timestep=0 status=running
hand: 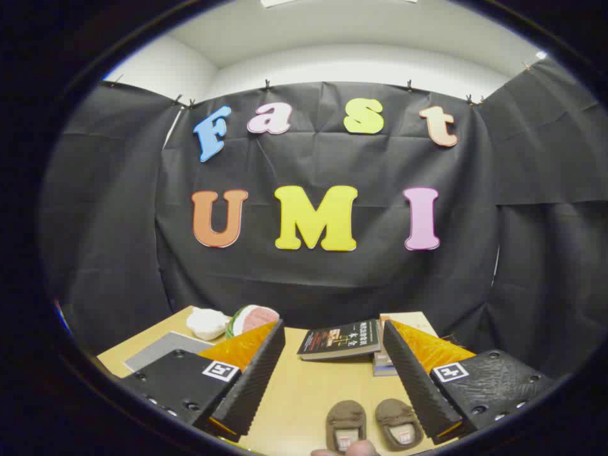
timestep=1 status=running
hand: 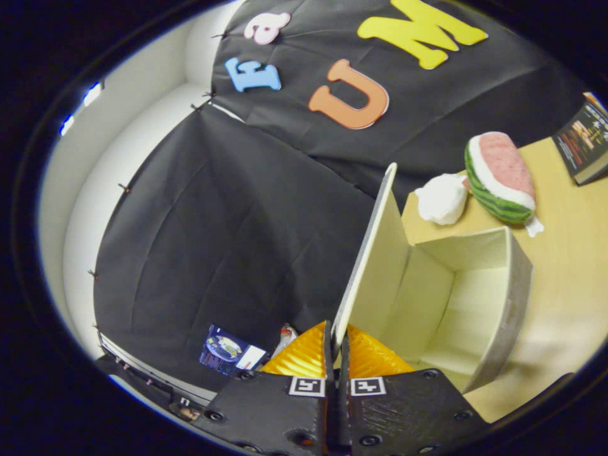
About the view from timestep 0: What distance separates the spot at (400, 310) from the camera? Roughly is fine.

about 787 mm

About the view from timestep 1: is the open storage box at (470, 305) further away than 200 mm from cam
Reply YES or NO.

YES

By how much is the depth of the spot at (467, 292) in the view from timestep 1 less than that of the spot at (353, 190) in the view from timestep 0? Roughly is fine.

530 mm

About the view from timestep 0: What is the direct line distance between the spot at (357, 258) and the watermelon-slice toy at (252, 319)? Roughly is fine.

about 498 mm

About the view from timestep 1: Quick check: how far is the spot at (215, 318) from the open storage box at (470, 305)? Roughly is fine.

about 1156 mm

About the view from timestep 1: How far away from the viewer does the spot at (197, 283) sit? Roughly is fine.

about 958 mm

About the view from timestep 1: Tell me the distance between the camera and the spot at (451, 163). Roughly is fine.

about 607 mm

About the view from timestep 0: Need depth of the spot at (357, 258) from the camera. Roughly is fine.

about 823 mm

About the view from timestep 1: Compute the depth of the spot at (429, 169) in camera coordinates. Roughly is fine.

about 699 mm

